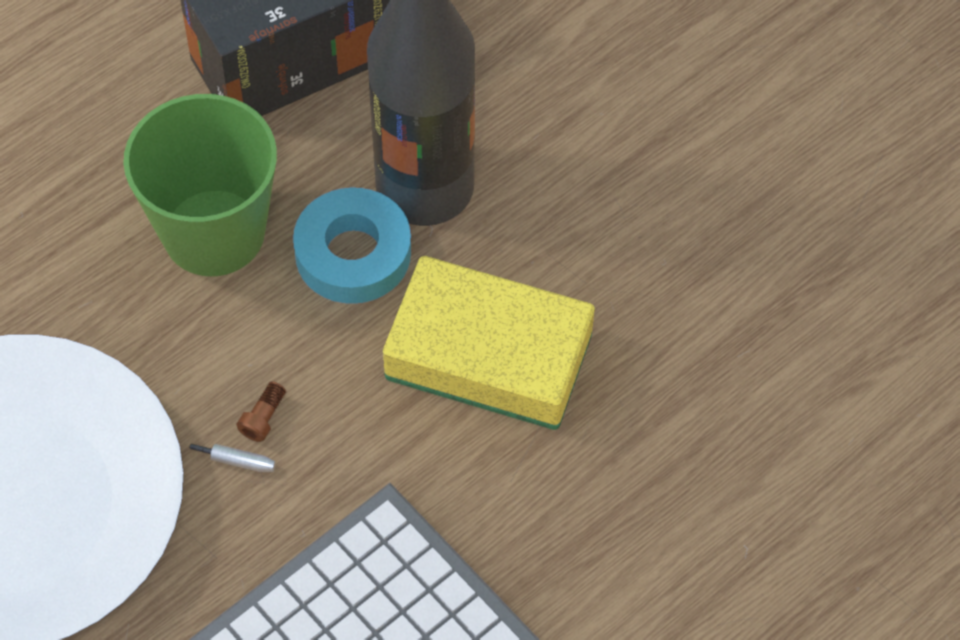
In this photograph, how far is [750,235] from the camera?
1.377 metres

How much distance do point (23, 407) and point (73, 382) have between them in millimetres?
32

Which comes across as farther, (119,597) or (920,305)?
(920,305)

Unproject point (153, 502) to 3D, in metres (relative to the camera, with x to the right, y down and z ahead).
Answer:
(-0.180, 0.101, 1.271)

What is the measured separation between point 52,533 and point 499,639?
0.842ft

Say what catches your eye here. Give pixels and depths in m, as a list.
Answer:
- sponge [488,342]: 1.301 m
- bolt [261,413]: 1.300 m

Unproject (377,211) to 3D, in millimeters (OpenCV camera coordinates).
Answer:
(-61, -64, 1362)

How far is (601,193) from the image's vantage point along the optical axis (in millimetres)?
1391

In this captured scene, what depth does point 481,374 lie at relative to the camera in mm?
1291

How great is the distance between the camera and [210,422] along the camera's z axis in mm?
1313

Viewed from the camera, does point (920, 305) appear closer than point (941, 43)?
Yes

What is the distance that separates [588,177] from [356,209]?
0.145 meters

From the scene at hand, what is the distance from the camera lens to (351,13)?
1377 millimetres

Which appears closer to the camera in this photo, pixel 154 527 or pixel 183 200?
pixel 154 527

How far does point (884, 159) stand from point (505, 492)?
1.061 feet

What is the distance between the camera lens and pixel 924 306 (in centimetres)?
135.4

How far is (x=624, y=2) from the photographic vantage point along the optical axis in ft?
4.797

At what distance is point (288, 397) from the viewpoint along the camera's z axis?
132.2 centimetres
